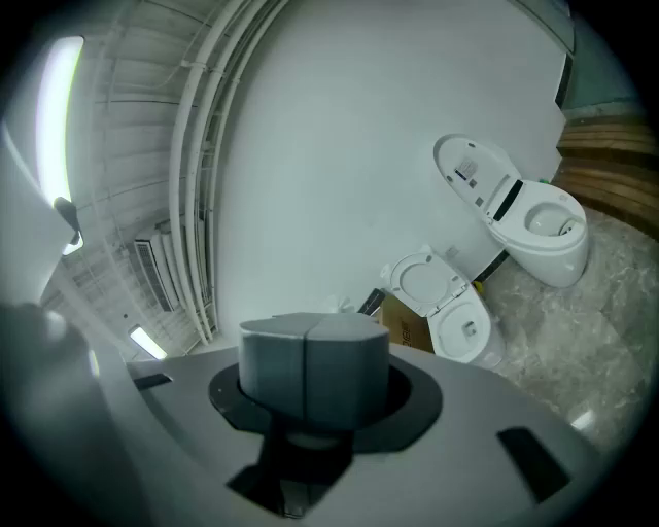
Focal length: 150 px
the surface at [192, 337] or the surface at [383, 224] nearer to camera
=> the surface at [383, 224]
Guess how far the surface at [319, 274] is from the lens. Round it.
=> 145 cm
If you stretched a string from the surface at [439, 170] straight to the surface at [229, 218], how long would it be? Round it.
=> 194 cm
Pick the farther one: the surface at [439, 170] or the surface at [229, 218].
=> the surface at [229, 218]
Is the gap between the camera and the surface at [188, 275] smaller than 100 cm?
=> no
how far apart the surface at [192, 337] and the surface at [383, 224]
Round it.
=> 467 cm
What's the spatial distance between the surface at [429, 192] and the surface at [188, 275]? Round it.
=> 317 cm
